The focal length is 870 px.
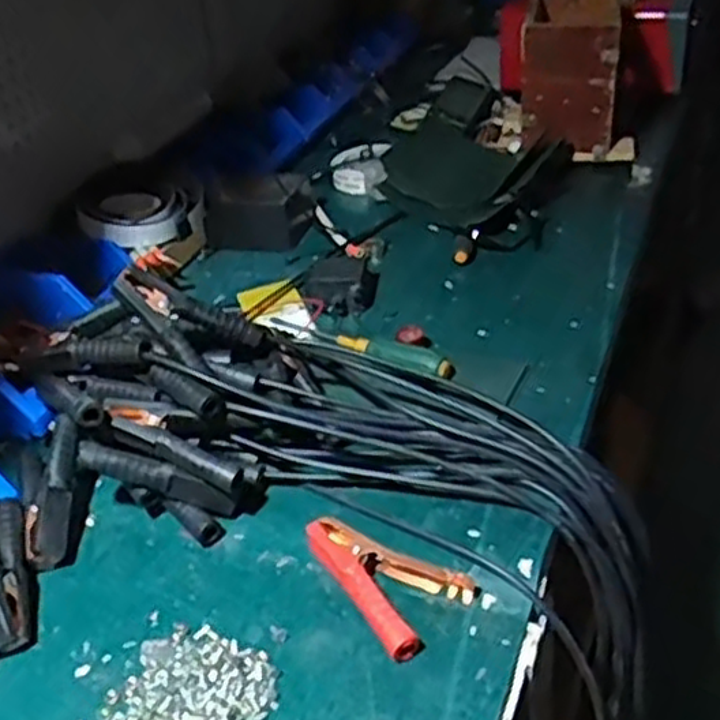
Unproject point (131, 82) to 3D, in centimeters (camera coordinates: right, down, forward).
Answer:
(-32.4, -39.3, 123.3)

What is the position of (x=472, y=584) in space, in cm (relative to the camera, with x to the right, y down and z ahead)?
(8.6, 17.2, 67.3)

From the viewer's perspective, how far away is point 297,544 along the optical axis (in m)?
0.729

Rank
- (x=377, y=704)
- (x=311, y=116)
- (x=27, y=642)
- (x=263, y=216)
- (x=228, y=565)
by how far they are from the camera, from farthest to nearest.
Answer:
(x=311, y=116)
(x=263, y=216)
(x=228, y=565)
(x=27, y=642)
(x=377, y=704)

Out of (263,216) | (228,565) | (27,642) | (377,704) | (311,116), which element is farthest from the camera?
(311,116)

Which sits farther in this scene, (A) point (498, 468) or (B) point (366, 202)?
(B) point (366, 202)

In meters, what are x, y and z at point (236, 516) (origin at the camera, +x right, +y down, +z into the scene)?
(-0.108, 0.137, 0.762)

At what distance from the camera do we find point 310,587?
27.26 inches

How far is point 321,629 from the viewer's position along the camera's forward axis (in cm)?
65.5

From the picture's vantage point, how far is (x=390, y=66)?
1573 millimetres

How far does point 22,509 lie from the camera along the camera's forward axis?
0.738 meters

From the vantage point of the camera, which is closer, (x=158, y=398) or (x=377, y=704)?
(x=377, y=704)

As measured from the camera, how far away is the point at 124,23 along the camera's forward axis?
3.952 feet

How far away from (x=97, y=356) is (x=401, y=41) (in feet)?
3.647

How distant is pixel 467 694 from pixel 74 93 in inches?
36.78

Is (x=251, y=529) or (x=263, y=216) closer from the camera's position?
(x=251, y=529)

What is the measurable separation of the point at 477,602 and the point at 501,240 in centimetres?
56.5

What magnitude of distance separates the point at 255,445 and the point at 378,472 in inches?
4.40

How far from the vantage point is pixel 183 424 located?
755mm

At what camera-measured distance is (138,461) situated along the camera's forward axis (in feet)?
2.398

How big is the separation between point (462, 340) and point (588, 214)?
35.4 centimetres

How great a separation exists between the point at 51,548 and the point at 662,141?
1319mm

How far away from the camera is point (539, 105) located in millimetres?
1228
